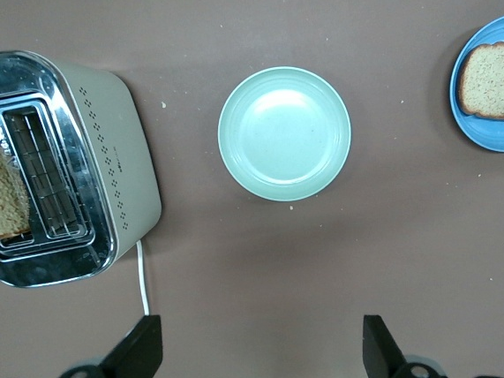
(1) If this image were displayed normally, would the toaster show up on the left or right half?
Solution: left
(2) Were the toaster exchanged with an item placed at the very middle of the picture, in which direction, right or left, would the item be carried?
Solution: left
